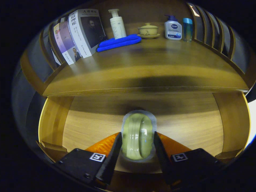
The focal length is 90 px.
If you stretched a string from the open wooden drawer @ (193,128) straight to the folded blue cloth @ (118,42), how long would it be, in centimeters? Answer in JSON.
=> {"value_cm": 31.8}
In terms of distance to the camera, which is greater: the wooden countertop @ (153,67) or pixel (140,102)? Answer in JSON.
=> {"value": "pixel (140,102)"}
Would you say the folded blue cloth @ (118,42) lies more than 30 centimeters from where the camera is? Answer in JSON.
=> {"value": false}
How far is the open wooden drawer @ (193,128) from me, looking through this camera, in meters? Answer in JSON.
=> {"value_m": 0.136}
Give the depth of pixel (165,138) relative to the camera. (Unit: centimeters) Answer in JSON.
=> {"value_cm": 10.2}
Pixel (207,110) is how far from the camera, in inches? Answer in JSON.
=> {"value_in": 5.8}
